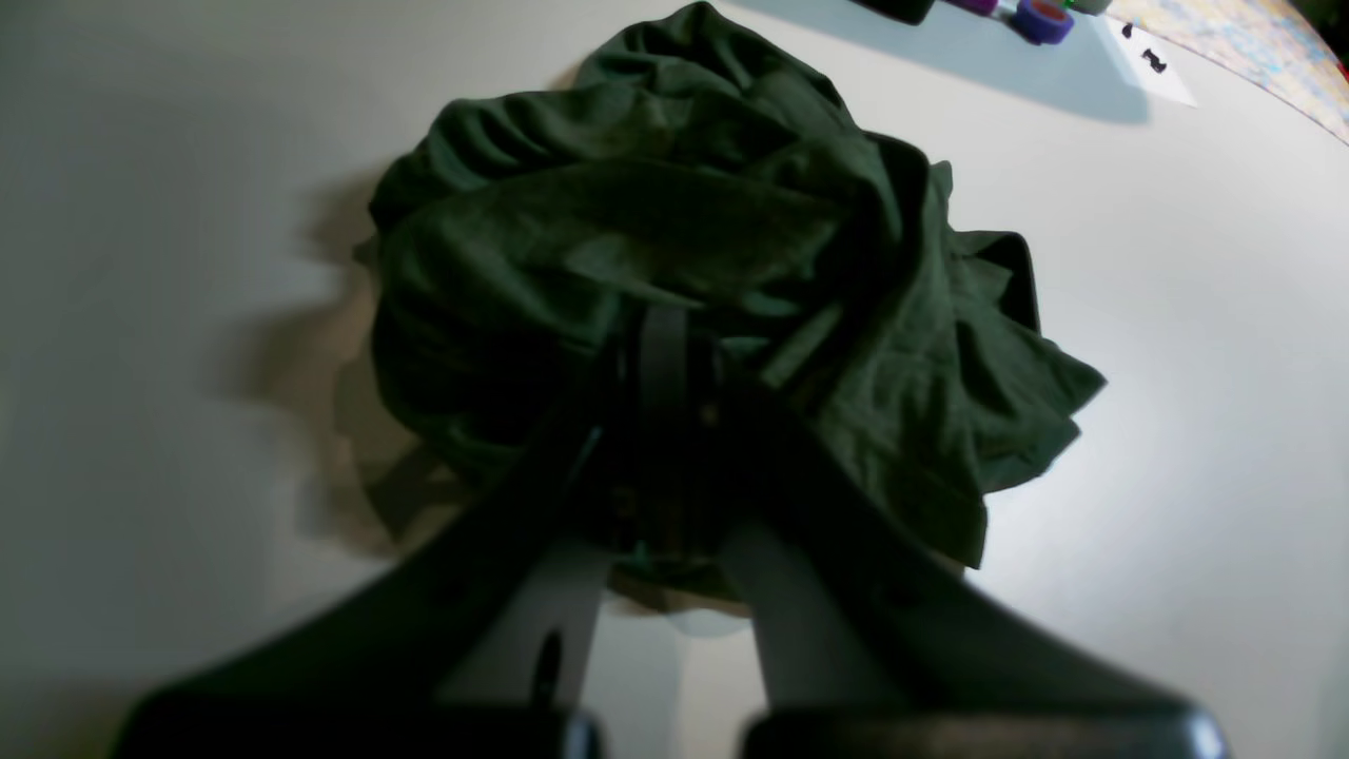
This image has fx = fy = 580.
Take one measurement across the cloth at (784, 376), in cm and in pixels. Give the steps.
Actual size ~ 26.1 cm
Endpoints: (433, 125), (986, 521)
Apparent size = sqrt((986 - 433)**2 + (521 - 125)**2) = 680 px
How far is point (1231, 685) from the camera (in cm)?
22.3
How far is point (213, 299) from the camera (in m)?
0.22
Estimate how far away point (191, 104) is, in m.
0.26
